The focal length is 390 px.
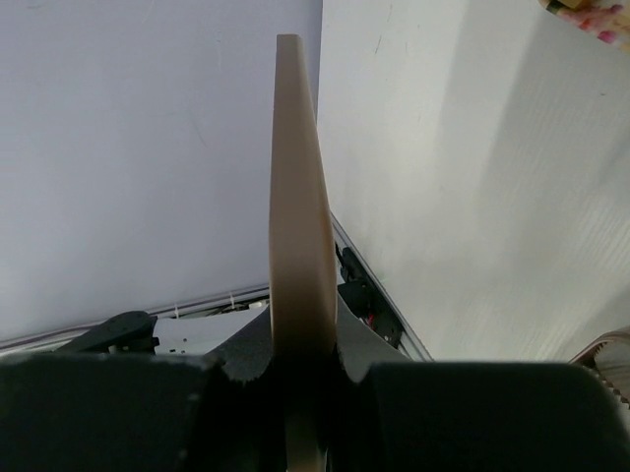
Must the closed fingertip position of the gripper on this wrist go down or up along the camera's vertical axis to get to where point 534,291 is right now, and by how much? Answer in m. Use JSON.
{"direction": "down", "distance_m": 0.030}

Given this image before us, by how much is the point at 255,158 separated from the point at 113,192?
0.274 meters

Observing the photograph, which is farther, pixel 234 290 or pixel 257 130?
pixel 234 290

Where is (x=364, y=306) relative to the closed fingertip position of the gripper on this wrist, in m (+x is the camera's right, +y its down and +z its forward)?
(0.080, 0.096, 0.469)

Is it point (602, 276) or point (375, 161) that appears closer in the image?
point (602, 276)

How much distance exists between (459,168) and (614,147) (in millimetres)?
149

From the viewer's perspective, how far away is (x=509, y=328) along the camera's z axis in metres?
0.360

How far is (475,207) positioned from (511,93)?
10.8 cm

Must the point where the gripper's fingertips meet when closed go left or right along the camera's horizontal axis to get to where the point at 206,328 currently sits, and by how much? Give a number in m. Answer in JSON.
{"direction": "left", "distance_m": 0.157}

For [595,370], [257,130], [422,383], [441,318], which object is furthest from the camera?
[257,130]

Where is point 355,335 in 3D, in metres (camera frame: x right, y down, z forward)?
(0.009, 0.023, 0.087)

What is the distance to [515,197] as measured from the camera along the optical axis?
0.324 metres

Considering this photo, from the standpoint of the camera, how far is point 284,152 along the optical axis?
10.3 cm

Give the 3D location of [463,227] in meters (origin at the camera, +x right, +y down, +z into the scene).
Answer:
(0.151, -0.008, 0.396)

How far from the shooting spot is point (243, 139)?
2.448 feet

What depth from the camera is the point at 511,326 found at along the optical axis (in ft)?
1.170

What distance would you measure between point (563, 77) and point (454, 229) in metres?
0.180

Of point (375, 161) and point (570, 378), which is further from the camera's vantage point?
point (375, 161)

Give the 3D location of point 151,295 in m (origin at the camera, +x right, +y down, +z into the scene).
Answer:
(-0.389, 0.142, 0.904)

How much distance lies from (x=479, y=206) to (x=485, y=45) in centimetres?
14.1

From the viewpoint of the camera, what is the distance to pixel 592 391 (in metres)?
0.032

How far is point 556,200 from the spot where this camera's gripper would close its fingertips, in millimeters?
235

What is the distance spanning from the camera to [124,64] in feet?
1.962

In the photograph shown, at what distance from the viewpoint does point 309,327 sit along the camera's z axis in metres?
0.079

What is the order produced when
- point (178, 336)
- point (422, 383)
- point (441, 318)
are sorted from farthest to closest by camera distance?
point (178, 336) > point (441, 318) > point (422, 383)

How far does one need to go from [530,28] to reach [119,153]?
0.643 m

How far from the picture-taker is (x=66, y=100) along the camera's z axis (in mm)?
599
